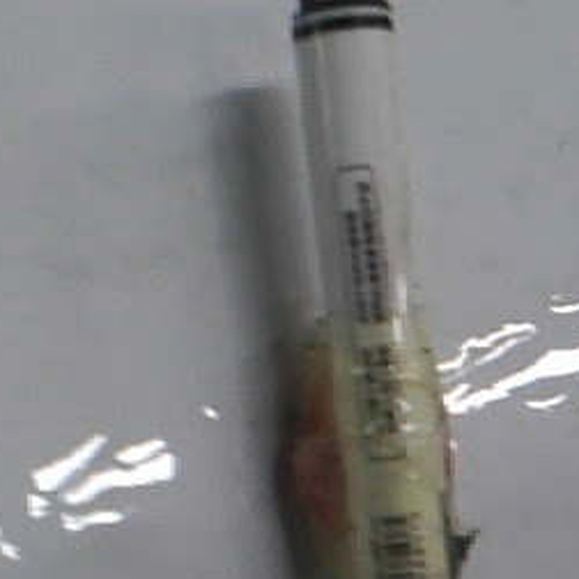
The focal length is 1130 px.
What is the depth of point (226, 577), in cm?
17.8
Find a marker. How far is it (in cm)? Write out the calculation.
Pixel: (403, 545)
Opposite edges: (331, 424), (445, 416)
Apparent size = sqrt((445 - 331)**2 + (424 - 416)**2) = 114 px
Real size ~ 1.7 cm
Depth = focal length * real size / apparent size = 1130 * 1.7 / 114 = 16.9 cm
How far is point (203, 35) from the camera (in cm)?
18.0
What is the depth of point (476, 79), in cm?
20.6
